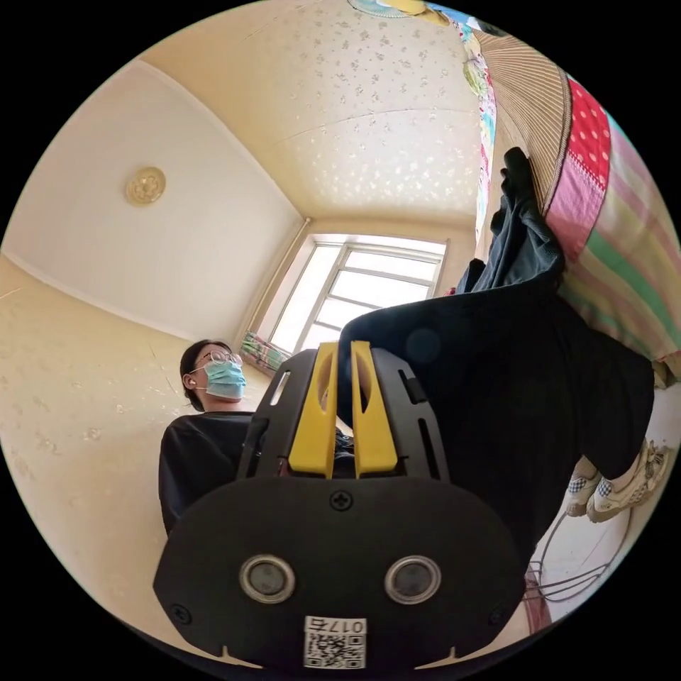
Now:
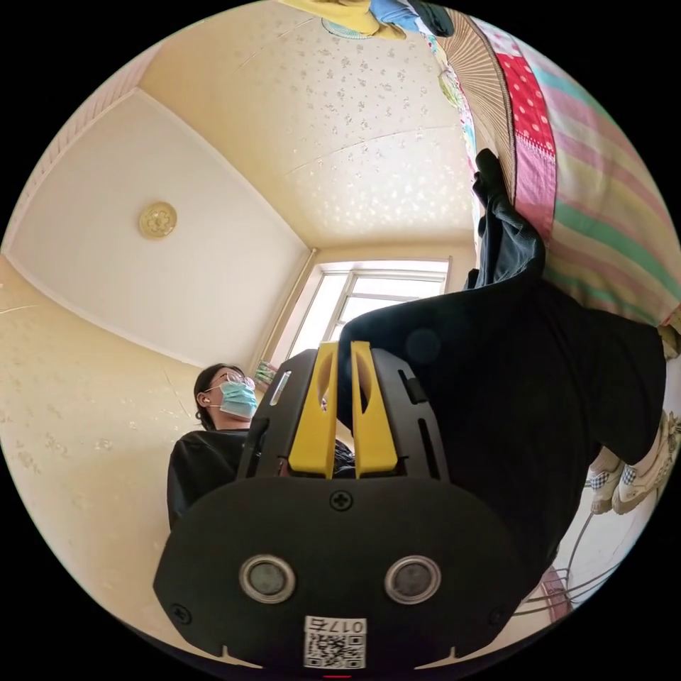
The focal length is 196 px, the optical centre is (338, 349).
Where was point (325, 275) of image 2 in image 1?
[317, 246]
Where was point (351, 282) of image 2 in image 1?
[344, 255]
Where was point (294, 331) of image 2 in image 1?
[282, 302]
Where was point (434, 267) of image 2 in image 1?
[431, 248]
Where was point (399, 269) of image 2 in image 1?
[395, 247]
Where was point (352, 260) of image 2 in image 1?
[346, 233]
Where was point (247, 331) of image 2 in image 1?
[234, 301]
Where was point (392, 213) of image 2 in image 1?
[393, 188]
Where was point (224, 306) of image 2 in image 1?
[211, 275]
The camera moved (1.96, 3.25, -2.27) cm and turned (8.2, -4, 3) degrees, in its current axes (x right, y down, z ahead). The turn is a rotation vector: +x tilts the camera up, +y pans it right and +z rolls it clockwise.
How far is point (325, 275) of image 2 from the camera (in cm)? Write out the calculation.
Same point in image 1: (317, 246)
Lens distortion: too large to triangulate
Estimated depth: about 298.8 cm
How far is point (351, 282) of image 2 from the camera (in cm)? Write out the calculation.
Same point in image 1: (344, 255)
Lens distortion: small
Corrected for the turn = (344, 255) rotated by (-8.2, 4, -3) degrees = (353, 287)
Shift in y = 287 - 282 = 5 px, too small to triangulate
Estimated depth: about 264.5 cm
